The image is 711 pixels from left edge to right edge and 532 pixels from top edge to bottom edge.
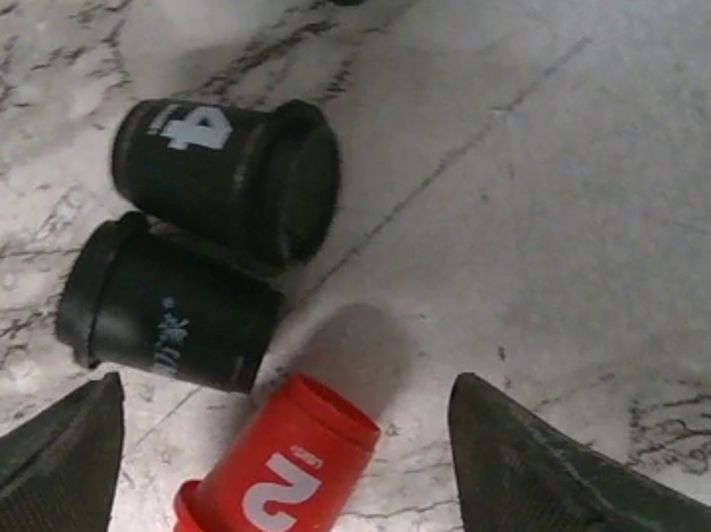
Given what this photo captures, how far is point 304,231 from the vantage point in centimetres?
15.7

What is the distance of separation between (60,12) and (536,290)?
13.0 centimetres

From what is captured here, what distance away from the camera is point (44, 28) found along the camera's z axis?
0.187m

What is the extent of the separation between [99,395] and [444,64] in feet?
0.328

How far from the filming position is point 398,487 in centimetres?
18.0

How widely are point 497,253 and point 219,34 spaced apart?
0.080 meters

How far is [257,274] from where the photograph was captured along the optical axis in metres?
0.181

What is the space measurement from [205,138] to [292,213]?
2.3 cm

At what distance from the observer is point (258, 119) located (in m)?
0.150

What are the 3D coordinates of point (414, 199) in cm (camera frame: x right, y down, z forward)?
(1.3, -1.4, 17.4)

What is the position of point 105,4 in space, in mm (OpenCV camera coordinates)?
(-60, -62, 183)

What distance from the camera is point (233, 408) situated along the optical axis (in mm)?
186

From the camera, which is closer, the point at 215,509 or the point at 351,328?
the point at 215,509

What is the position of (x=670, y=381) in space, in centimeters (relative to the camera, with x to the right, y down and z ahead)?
(6.6, 2.5, 16.7)

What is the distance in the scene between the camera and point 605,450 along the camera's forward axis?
17.1 centimetres

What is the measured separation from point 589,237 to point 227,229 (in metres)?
0.077

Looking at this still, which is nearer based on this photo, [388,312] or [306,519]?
[306,519]

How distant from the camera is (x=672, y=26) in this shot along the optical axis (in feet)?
0.531

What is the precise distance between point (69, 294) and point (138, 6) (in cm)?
7.2

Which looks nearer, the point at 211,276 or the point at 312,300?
the point at 211,276

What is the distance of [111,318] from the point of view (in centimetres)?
15.5
